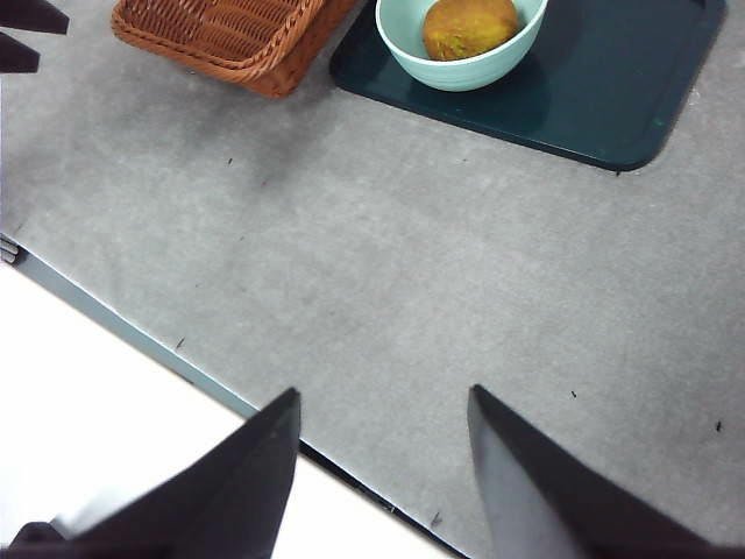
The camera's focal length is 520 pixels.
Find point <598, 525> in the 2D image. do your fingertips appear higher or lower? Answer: The fingertips are higher in the 2D image.
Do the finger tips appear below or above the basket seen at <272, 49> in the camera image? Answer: In the camera image, the finger tips are below the basket seen at <272, 49>.
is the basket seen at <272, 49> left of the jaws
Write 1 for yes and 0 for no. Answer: 1
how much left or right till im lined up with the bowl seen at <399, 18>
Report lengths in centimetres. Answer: Best guess: 1.3 centimeters right.
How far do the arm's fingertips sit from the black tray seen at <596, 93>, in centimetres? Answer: Around 33.0 centimeters, I'd say.
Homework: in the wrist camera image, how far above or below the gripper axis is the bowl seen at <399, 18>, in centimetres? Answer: Roughly 11.0 centimeters up.
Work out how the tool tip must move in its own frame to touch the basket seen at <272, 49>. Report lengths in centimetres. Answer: Shift 8.0 centimeters left, 8.8 centimeters up and 31.7 centimeters forward.
